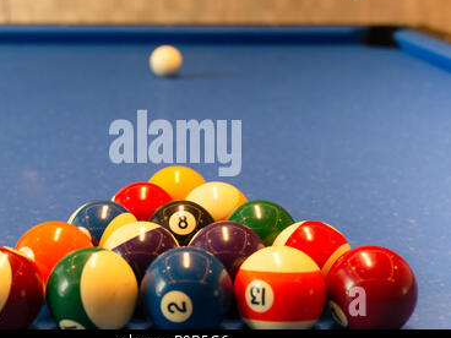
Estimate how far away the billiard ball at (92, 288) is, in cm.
66.7
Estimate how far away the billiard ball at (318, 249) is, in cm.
73.8
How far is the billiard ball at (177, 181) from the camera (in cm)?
89.9
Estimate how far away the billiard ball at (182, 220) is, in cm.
76.9
